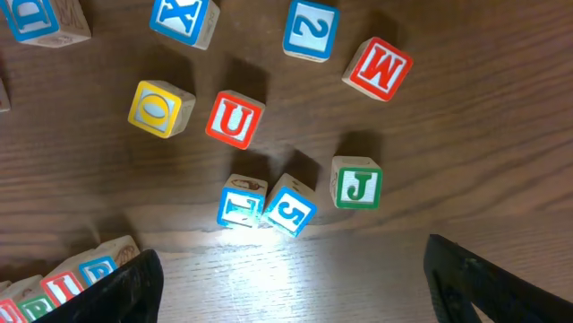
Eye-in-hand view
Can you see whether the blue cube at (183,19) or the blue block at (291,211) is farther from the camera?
blue block
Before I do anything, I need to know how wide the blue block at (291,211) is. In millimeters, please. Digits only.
30
